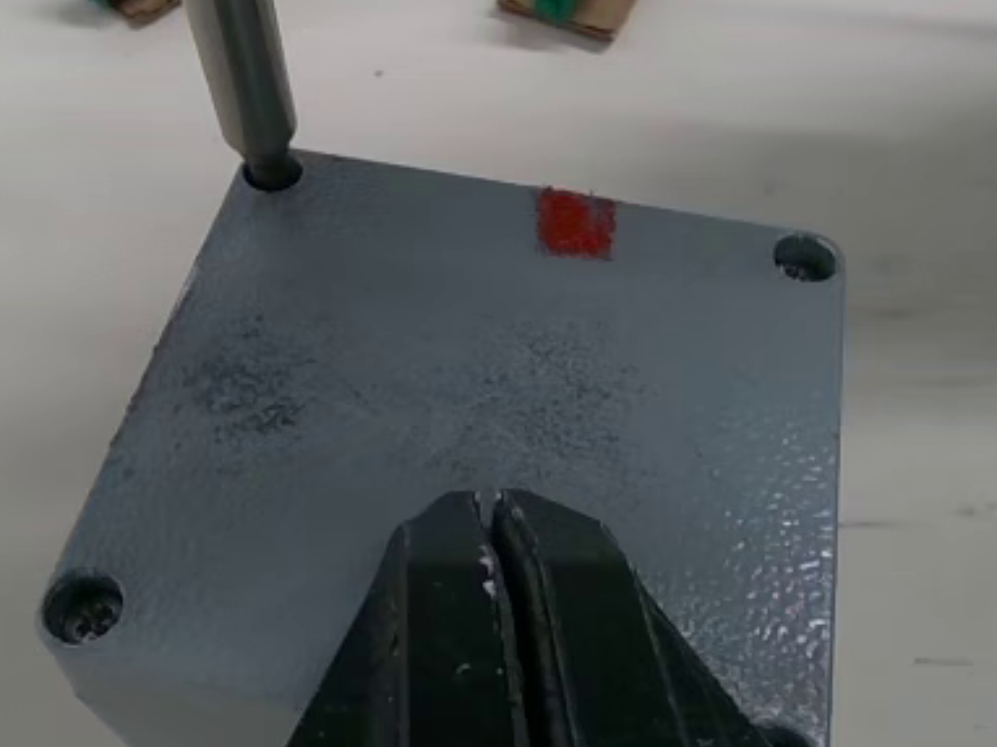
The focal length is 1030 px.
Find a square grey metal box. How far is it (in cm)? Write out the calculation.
Position in the image: (379, 343)
Opposite edges: (103, 470), (836, 500)
Size in the image = √((836 - 103)² + (500 - 470)²) = 734 px
Real size ≈ 7.3 cm
Distance from the camera = focal length · real size / size in the image = 1030 · 7.3 / 734 = 10.2 cm
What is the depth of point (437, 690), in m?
0.066
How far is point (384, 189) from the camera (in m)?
0.122
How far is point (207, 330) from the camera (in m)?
0.111
